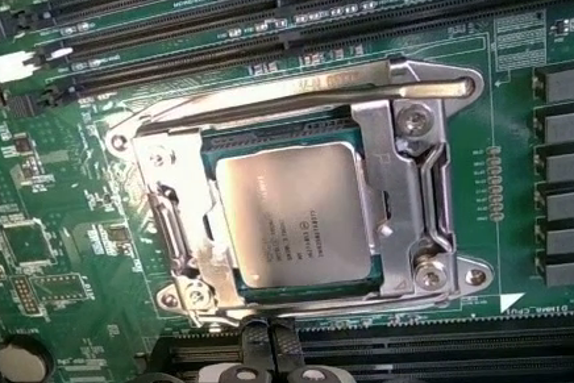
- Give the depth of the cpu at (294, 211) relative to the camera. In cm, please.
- 14.4 cm.
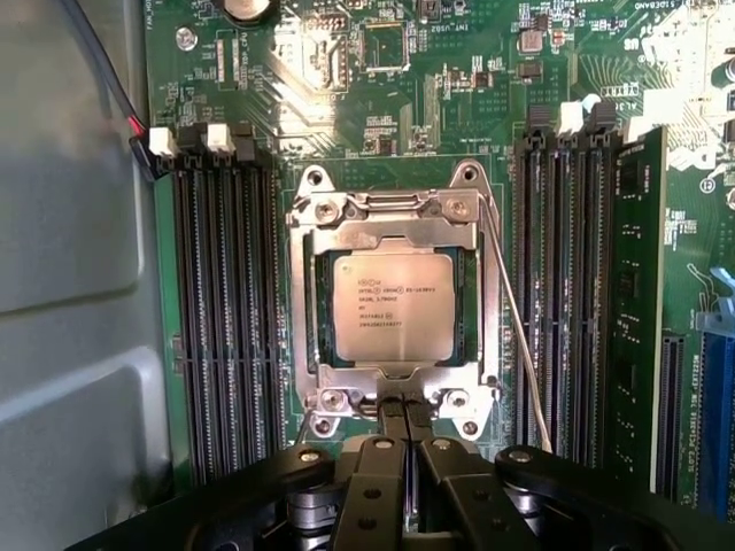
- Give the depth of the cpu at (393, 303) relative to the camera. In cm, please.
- 16.2 cm.
